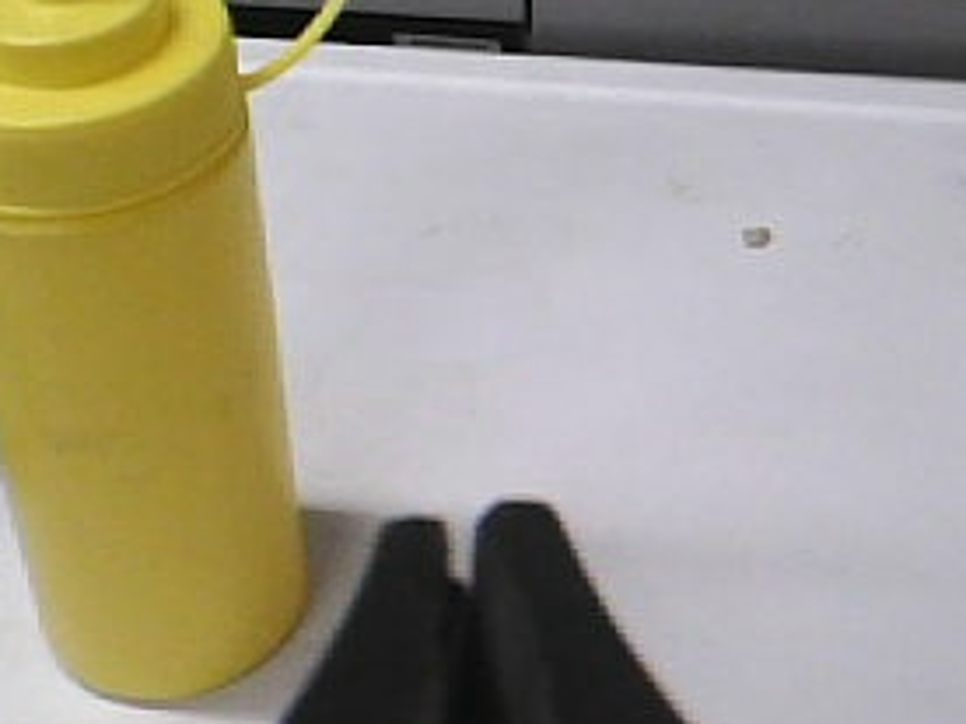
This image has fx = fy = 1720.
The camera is 0.33 meters above the work surface.
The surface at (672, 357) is 0.00 meters above the work surface.
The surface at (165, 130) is 0.15 meters above the work surface.
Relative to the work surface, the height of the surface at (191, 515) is 0.06 meters.
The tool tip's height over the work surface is 0.23 meters.
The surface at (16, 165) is 0.15 meters above the work surface.
